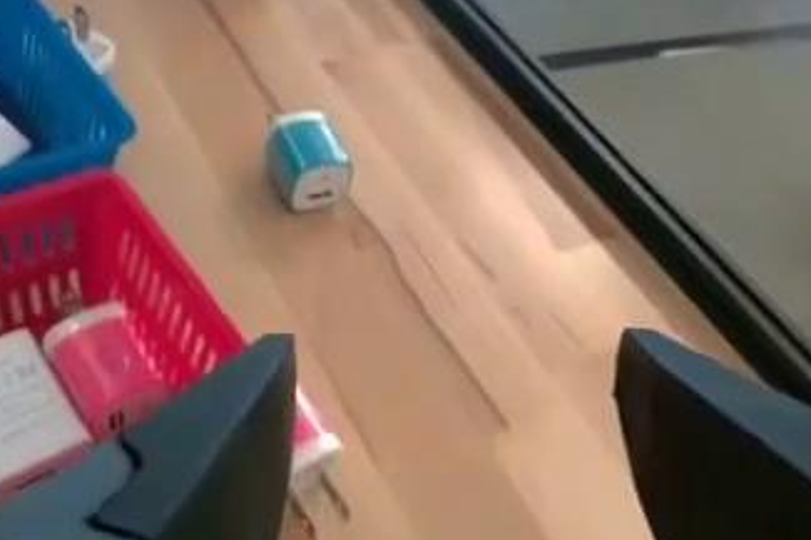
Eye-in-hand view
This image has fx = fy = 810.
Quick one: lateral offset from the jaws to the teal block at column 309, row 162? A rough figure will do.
It's 2in to the left.
